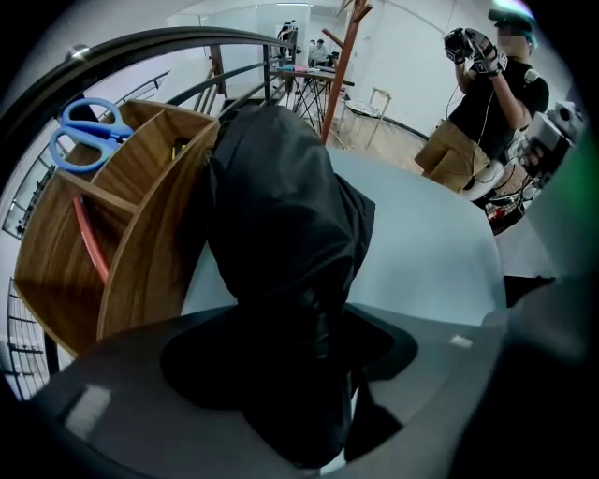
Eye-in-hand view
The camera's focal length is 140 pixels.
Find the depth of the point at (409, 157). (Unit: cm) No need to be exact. 177 centimetres
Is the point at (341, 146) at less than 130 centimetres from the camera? no
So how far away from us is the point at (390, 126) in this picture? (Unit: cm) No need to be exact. 214 centimetres
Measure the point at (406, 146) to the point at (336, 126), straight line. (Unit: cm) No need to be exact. 135 centimetres
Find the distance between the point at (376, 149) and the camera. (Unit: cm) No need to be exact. 173 centimetres
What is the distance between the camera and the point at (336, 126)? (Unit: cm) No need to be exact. 187 centimetres
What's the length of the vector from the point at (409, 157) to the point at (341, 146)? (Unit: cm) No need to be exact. 125 centimetres
